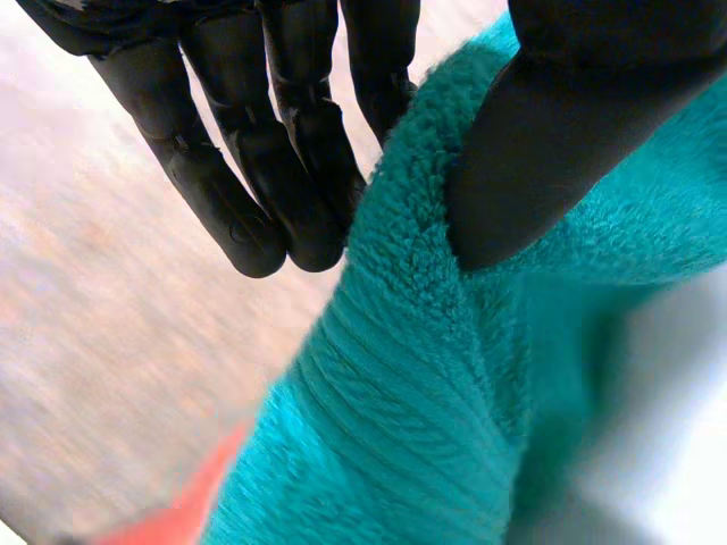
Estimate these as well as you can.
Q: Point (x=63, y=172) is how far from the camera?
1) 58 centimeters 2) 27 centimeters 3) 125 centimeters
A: 1
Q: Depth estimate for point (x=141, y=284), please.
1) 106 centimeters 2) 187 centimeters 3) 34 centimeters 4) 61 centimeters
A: 4
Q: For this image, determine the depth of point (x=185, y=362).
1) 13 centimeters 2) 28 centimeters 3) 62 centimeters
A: 3
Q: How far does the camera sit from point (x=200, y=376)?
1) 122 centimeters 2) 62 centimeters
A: 2
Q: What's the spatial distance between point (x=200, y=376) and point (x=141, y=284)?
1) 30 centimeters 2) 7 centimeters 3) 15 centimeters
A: 3
